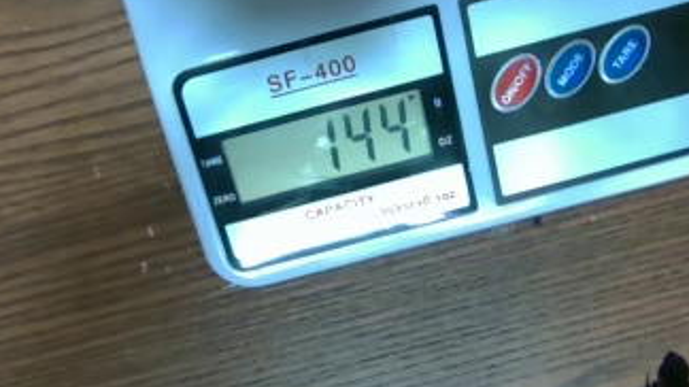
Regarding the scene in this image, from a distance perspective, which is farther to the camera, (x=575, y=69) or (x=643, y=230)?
(x=643, y=230)

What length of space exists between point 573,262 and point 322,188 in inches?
3.23

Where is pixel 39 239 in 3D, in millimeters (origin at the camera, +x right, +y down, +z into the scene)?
(-88, 13, 198)

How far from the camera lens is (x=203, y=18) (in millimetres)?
166

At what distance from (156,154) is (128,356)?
0.205 feet

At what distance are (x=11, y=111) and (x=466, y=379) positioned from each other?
0.15m

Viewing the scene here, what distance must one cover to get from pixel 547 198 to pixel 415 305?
1.99 inches

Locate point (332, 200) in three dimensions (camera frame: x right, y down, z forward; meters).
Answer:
(-0.003, 0.002, 0.184)

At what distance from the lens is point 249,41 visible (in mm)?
169

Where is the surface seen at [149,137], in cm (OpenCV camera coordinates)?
(-5.5, -1.6, 19.3)

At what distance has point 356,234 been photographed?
18.8 cm

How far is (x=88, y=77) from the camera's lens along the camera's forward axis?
189mm

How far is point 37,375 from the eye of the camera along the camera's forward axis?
0.21 metres

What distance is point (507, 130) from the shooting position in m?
0.18

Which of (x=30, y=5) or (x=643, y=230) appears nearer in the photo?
(x=30, y=5)

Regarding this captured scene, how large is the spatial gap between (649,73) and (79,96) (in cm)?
15.3

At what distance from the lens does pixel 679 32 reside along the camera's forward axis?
0.580 ft

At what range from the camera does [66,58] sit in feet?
0.61

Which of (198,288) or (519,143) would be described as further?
(198,288)

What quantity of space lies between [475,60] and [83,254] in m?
0.12

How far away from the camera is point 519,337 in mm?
214
